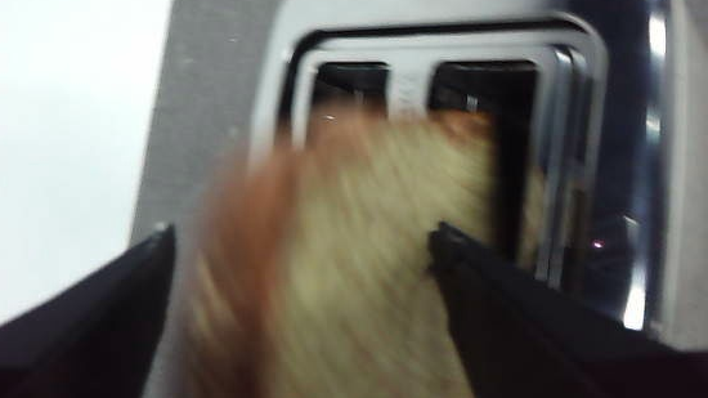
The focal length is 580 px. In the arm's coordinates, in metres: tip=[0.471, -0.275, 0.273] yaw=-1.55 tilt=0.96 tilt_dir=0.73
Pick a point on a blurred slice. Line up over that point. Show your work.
Blurred slice: pixel (335, 281)
Going straight down, the gripper lands at: (401, 254)
Gap right in the image ≈ -0.013 m
Gap up in the image ≈ -0.007 m
Image right, in the arm's axes = (cos(yaw), sin(yaw)) = (cos(-1.55), sin(-1.55)) = (0.021, -1.000)
Image up, in the arm's axes = (-sin(yaw), cos(yaw)) = (1.000, 0.021)
Move = gap right * image right + gap up * image up = -0.013 * (0.021, -1.000) + (-0.007) * (1.000, 0.021) = (-0.007, 0.013) m
Target = tip + move = (0.471, -0.275) + (-0.007, 0.013) = (0.464, -0.262) m
Length of the move = sqrt((-0.007)^2 + 0.013^2) = 0.015 m
Lined up to begin with (within 0.02 m)? 0.015 < 0.02, so yes
